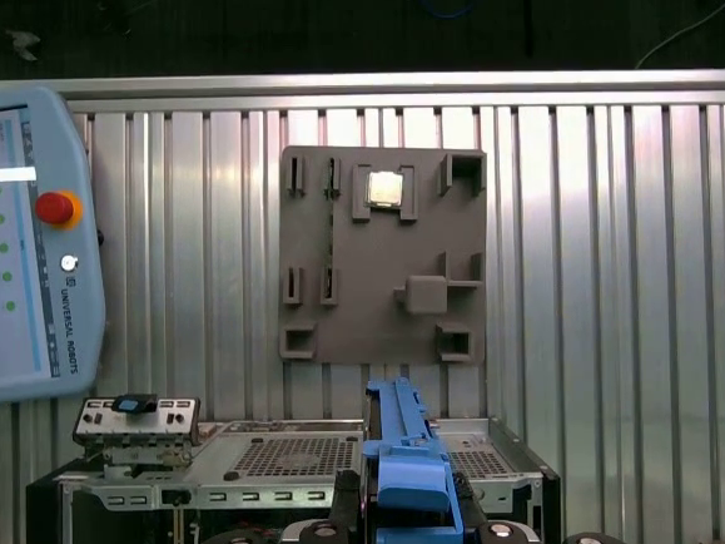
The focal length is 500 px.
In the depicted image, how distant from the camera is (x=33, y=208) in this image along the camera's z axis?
472 millimetres

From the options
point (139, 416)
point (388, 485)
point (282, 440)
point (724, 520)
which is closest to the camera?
point (388, 485)

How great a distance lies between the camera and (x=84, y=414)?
1.213ft

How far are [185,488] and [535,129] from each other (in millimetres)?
455

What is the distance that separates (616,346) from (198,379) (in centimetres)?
42.9

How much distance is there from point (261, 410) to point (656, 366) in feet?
1.341

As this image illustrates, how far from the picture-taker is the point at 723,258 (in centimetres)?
50.4

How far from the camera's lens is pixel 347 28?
135.8cm

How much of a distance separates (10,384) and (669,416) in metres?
0.651

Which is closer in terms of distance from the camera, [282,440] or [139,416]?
[139,416]

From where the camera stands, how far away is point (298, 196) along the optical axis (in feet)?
1.642

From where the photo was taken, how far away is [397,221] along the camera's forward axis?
49.6cm

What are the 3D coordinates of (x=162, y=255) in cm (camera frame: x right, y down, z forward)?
(-20.4, -1.7, 50.8)

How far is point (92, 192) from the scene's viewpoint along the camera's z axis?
1.562 ft

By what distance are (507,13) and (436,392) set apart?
4.056 ft

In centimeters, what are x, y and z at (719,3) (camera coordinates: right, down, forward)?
(99.0, -74.4, 136.0)

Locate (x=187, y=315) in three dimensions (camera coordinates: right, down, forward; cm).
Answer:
(-17.8, 4.4, 50.4)

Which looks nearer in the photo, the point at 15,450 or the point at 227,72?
the point at 15,450

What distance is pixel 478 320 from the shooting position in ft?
1.613

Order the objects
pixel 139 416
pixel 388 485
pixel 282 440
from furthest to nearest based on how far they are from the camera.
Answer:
pixel 282 440 → pixel 139 416 → pixel 388 485

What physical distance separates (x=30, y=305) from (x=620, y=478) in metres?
0.608

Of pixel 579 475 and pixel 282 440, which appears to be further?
pixel 579 475

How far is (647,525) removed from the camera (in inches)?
19.33
